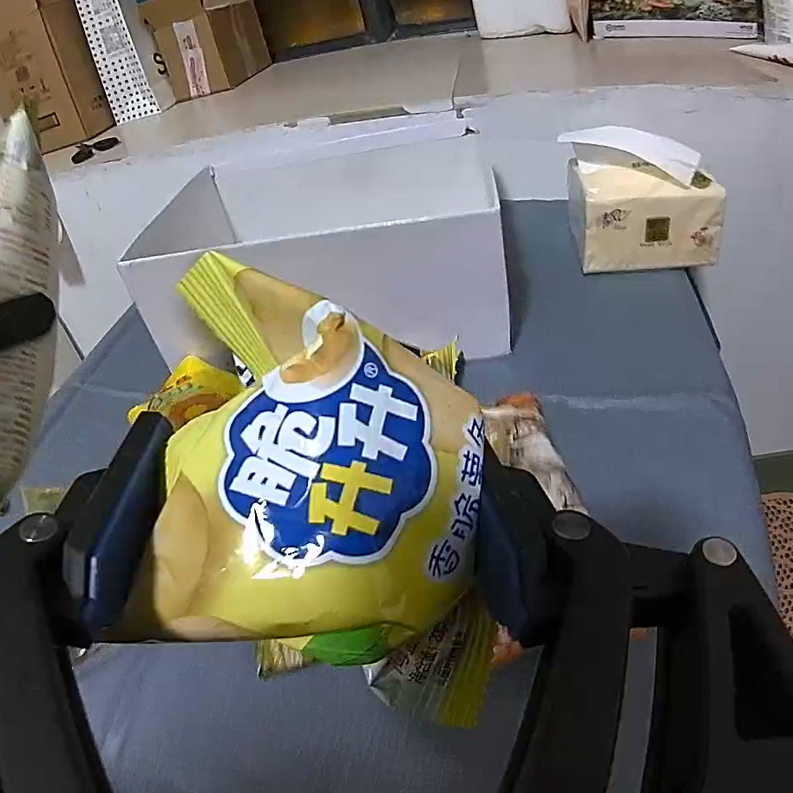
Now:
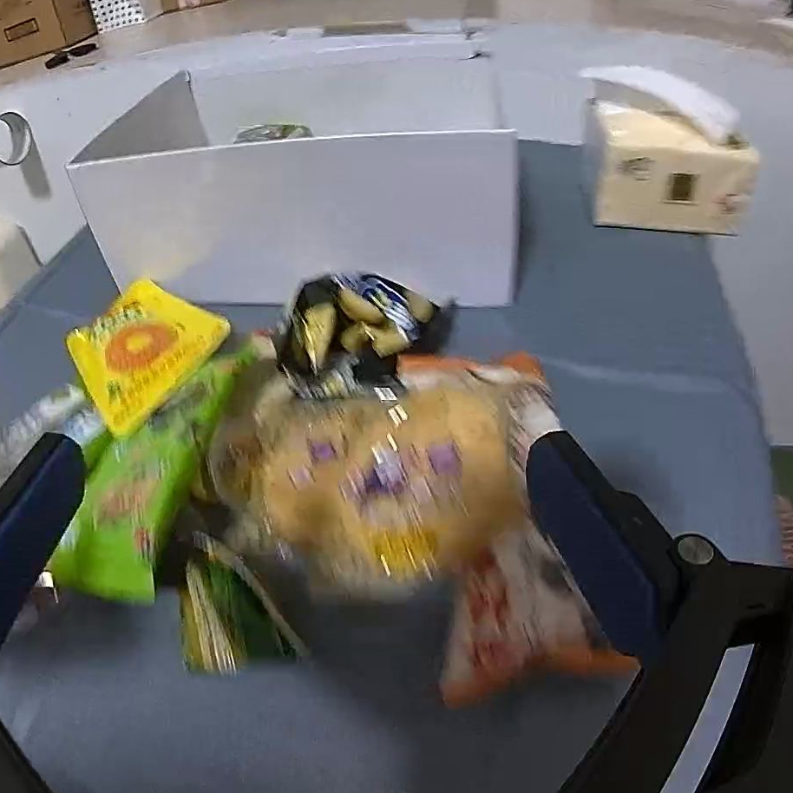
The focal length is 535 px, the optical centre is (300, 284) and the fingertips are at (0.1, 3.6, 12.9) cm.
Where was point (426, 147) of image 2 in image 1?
[425, 232]
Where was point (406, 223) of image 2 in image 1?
[414, 294]
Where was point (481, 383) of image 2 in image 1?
[486, 421]
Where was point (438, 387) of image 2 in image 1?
[451, 426]
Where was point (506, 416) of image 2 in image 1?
[508, 446]
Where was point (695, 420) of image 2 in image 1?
[677, 434]
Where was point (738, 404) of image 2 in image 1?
[716, 415]
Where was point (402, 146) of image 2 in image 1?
[405, 231]
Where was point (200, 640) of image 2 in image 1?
[272, 645]
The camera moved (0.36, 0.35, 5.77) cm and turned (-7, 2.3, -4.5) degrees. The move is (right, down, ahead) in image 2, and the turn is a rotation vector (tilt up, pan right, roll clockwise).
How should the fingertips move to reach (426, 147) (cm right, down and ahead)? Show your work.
Same point in image 1: (425, 232)
Lens distortion: too large to triangulate
Depth ~ 26.6 cm
Right of the camera ~ 6.6 cm
Down from the camera ~ -7.1 cm
From the fingertips = (right, down, depth) - fingertips = (6.6, -7.1, 26.6) - (0.1, 3.6, 12.9) = (6.5, -10.7, 13.7) cm
Between the fingers? no
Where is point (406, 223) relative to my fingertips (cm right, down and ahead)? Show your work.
Same point in image 1: (414, 294)
Lens distortion: too large to triangulate
Depth ~ 29.9 cm
Right of the camera = (x - centre x) * depth / focal length = (406 - 300) * 29.9 / 535 = 5.9 cm
Down from the camera = (y - centre y) * depth / focal length = (223 - 284) * 29.9 / 535 = -3.4 cm
From the fingertips = (right, down, depth) - fingertips = (5.9, -3.4, 29.9) - (0.1, 3.6, 12.9) = (5.8, -7.0, 17.0) cm
Between the fingers? no
